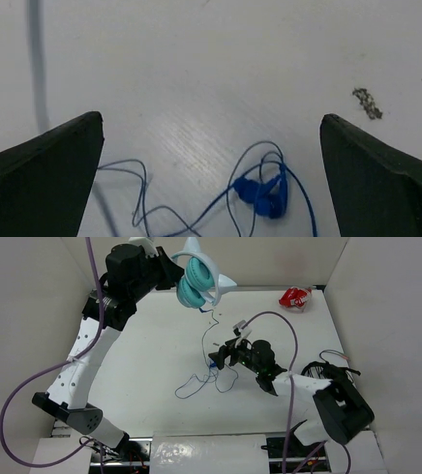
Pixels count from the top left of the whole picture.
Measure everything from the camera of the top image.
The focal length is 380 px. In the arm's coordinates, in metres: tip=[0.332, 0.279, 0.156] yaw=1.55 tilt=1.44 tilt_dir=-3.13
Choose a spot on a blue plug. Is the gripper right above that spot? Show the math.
Blue plug: at (263, 196)
Spot straight below the gripper: (258, 202)
Error right in the picture ≈ 0.003 m
Error up in the picture ≈ 0.005 m
Picture right, in the arm's axes = (cos(yaw), sin(yaw)) = (cos(1.55), sin(1.55)) = (0.021, 1.000)
Picture up, in the arm's axes = (-sin(yaw), cos(yaw)) = (-1.000, 0.021)
Move = error right * picture right + error up * picture up = 0.003 * (0.021, 1.000) + 0.005 * (-1.000, 0.021) = (-0.005, 0.003) m
Goal = tip + move = (0.332, 0.279) + (-0.005, 0.003) = (0.327, 0.282) m
Distance to move = sqrt((-0.005)^2 + 0.003^2) = 0.006 m
Lined up (within 0.02 m)? 0.006 < 0.02, so yes
